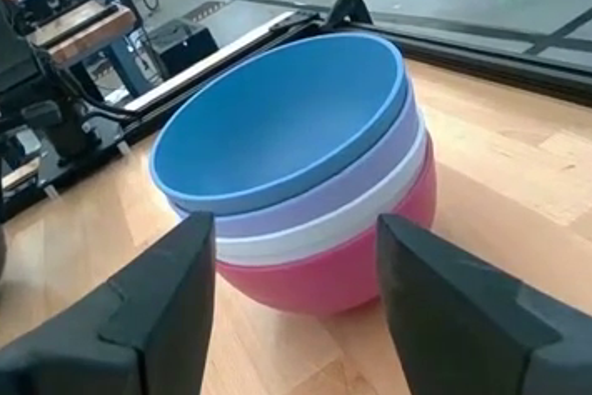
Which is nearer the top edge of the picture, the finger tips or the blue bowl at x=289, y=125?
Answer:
the blue bowl at x=289, y=125
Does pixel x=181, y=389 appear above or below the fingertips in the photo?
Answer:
below
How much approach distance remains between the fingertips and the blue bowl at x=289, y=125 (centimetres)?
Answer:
25.6cm
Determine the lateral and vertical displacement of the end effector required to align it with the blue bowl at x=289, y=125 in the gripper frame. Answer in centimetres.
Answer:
right: 1.4cm; down: 5.9cm
